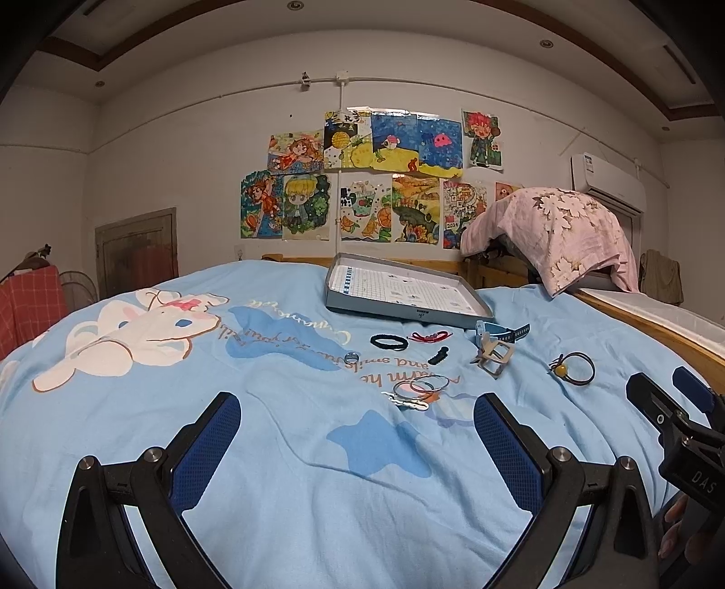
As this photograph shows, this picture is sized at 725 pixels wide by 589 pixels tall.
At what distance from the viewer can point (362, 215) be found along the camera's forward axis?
1.37m

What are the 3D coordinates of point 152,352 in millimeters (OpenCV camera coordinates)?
(-231, 41, 251)

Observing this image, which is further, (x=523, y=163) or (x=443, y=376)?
(x=523, y=163)

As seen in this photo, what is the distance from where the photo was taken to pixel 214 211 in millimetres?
1361

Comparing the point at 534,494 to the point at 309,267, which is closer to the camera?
the point at 534,494

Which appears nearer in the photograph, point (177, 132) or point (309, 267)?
point (309, 267)

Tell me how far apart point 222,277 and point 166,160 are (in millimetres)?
1473

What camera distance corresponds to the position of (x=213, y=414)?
8.4 cm

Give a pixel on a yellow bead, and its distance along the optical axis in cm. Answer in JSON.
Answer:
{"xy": [560, 371], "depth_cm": 31.4}

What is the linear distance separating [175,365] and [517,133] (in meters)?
1.87

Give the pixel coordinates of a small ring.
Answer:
[351, 357]

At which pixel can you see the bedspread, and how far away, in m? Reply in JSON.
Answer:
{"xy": [181, 385], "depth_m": 0.229}

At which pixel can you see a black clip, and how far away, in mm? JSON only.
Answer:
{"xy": [438, 355], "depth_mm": 407}

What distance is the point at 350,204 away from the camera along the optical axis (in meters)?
1.35

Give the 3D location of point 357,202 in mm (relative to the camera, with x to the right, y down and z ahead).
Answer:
(-5, -584, 1351)

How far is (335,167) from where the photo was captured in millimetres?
1299

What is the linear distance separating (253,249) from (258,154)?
1.782 ft

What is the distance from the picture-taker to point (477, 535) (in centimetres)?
12.7

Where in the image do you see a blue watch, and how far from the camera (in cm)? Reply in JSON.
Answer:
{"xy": [500, 333], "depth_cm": 46.2}

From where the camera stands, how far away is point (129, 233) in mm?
1386

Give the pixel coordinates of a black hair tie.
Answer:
(389,341)

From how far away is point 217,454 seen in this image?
81 mm

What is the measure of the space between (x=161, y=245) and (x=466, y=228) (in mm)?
1831
